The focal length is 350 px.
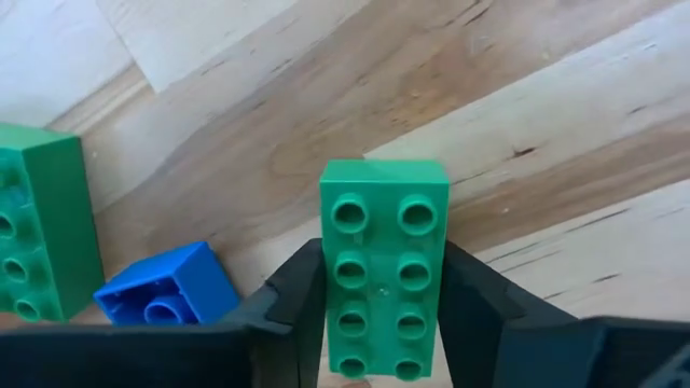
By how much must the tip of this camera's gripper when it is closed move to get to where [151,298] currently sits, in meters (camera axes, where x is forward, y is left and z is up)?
(0.004, 0.074, -0.014)

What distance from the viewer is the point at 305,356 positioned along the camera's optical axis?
7.3 centimetres

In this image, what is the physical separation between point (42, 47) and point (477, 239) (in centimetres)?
14.1

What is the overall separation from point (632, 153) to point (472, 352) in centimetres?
6.8

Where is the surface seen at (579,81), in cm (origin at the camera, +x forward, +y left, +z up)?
(8.6, -5.8, 2.9)

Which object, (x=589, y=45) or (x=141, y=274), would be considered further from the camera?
(x=141, y=274)

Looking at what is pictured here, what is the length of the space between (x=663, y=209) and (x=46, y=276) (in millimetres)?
187

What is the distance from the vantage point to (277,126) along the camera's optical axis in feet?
0.331

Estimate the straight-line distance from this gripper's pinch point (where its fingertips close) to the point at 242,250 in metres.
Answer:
0.047

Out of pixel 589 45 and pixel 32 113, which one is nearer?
pixel 589 45

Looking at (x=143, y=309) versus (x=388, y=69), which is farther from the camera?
(x=143, y=309)

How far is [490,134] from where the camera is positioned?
3.70 inches

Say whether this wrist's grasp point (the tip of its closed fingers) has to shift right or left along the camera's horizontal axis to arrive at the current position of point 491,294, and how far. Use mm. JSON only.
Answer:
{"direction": "right", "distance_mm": 19}

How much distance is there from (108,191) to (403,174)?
99 mm

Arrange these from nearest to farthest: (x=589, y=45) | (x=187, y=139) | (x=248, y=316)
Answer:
(x=248, y=316) < (x=589, y=45) < (x=187, y=139)

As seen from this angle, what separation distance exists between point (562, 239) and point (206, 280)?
110 mm

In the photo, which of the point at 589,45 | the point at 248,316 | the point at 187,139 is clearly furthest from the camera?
the point at 187,139

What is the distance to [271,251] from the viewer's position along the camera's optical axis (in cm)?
11.7

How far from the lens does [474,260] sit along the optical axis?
8.8cm

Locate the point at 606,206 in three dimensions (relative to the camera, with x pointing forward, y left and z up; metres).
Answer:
(0.097, -0.073, -0.003)

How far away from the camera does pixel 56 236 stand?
0.111 metres

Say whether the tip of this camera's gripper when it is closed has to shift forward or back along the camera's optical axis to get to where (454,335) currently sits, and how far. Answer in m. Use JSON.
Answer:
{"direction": "back", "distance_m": 0.028}

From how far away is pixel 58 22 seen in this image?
0.321 ft

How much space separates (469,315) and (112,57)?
0.383 ft

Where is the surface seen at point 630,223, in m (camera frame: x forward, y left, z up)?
(0.098, -0.080, -0.008)

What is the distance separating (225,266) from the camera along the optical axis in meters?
0.122

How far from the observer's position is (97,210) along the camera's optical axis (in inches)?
4.74
